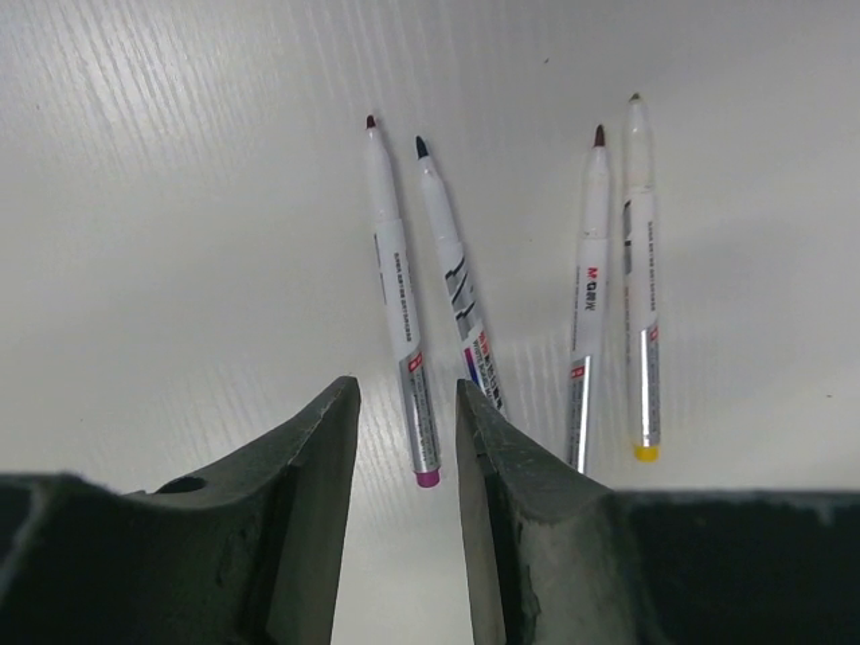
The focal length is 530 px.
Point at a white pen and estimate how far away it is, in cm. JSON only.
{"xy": [390, 235], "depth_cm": 17.4}
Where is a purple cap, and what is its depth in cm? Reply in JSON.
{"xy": [427, 480], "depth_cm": 20.0}
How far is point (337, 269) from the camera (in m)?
0.181
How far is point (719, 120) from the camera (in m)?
0.171
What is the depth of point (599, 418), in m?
0.198
